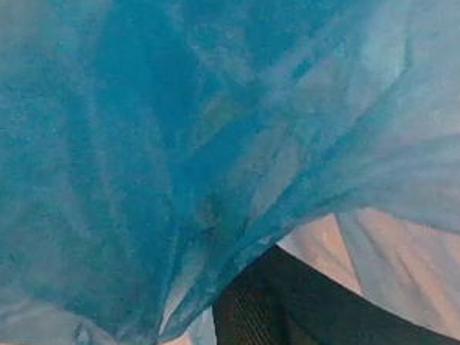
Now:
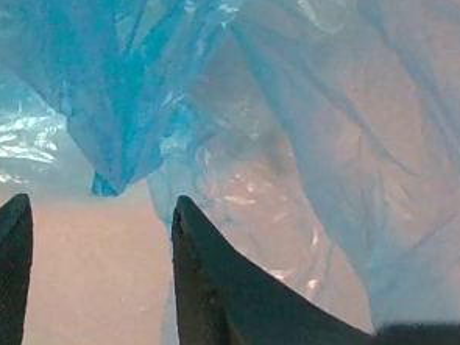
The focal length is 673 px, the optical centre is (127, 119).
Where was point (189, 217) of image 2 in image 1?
on the gripper
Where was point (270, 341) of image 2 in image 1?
on the gripper
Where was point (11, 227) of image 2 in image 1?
on the gripper
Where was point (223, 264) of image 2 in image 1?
on the gripper
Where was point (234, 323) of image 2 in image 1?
on the gripper
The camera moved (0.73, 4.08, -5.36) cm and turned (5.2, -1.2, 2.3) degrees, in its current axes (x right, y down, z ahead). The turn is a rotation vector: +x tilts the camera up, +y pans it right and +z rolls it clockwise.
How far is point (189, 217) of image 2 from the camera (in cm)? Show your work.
Match in image 1: it moves with the camera, so can't triangulate
Depth by eye ≈ 12.5 cm
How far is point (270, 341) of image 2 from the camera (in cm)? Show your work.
Match in image 1: it moves with the camera, so can't triangulate
Depth by eye ≈ 7.0 cm
